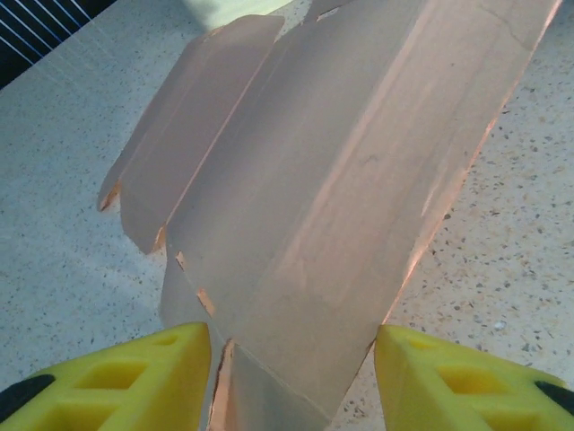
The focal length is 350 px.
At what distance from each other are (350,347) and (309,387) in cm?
1.6

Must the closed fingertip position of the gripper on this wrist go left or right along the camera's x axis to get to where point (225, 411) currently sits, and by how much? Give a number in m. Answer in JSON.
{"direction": "left", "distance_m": 0.019}

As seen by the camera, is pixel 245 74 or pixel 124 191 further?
pixel 124 191

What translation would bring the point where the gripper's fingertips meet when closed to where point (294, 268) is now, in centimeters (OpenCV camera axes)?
(0.1, -2.0, 0.1)

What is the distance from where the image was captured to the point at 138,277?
265 millimetres

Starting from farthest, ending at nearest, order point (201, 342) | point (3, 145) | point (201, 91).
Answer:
point (3, 145), point (201, 91), point (201, 342)

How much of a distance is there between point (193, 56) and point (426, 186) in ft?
1.06

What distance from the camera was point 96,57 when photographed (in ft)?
1.43

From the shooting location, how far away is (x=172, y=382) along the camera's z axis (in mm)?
68

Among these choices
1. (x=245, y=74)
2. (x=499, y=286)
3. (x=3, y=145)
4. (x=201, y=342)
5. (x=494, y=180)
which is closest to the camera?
(x=201, y=342)

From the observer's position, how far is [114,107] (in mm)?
373

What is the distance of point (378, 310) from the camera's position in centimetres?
9.5

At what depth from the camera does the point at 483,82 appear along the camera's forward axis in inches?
3.77

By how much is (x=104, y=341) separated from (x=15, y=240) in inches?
6.90

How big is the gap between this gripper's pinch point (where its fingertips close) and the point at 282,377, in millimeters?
10

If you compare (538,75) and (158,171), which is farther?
(158,171)

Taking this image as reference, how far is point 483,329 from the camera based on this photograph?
0.563 feet

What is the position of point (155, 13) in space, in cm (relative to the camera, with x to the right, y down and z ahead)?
(-16.2, -24.8, 42.6)

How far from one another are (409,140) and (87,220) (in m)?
0.31

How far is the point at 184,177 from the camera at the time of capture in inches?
10.70

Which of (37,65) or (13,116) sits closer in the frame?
(13,116)

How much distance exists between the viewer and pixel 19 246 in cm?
33.5

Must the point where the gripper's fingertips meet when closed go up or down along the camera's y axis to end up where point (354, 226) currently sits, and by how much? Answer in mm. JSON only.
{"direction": "up", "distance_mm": 31}

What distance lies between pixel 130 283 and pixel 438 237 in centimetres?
22.0

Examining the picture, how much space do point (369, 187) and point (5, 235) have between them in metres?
0.40

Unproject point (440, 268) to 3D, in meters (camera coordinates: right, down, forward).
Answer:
(0.084, 0.029, 0.190)

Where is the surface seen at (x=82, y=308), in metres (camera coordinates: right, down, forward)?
(-0.162, 0.074, 0.273)
